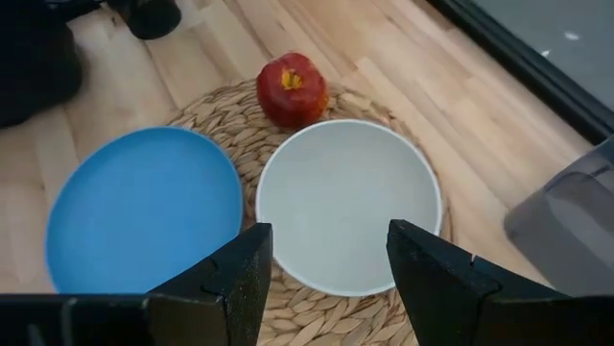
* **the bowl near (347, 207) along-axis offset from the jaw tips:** 18cm.
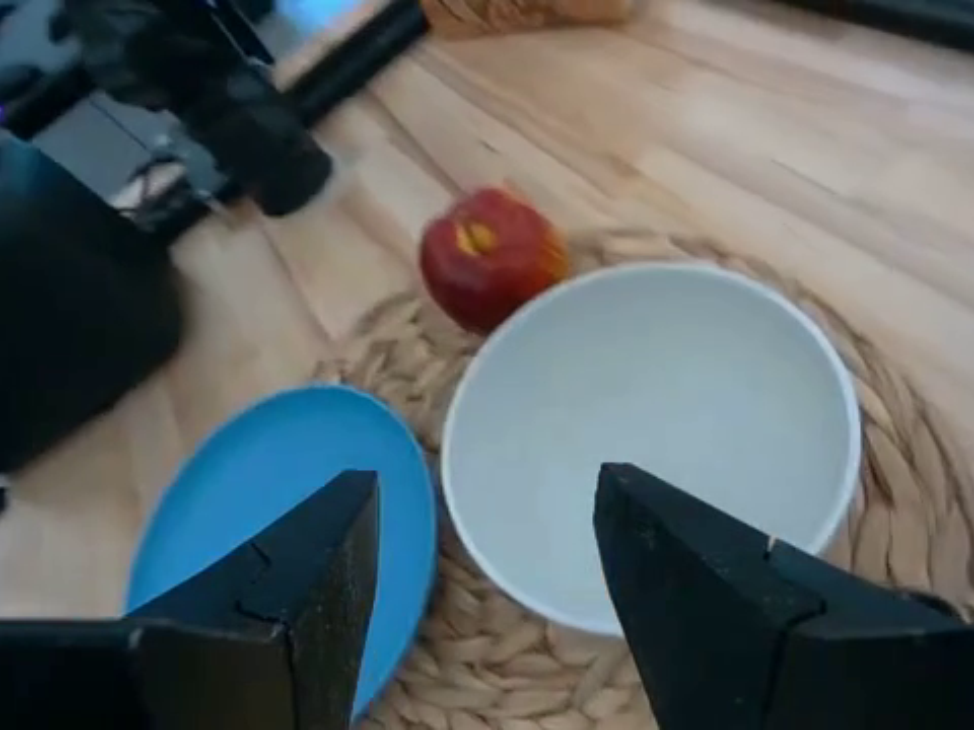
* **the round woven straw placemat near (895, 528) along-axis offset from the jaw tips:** 12cm.
